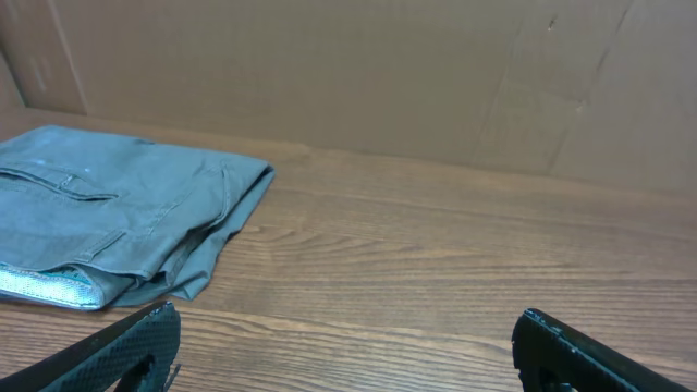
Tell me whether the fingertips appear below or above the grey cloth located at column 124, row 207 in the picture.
below

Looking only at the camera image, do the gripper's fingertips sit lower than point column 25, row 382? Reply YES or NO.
NO

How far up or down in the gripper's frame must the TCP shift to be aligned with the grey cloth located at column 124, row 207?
down: 3.3 inches

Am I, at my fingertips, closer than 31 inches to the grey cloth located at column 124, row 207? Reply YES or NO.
YES

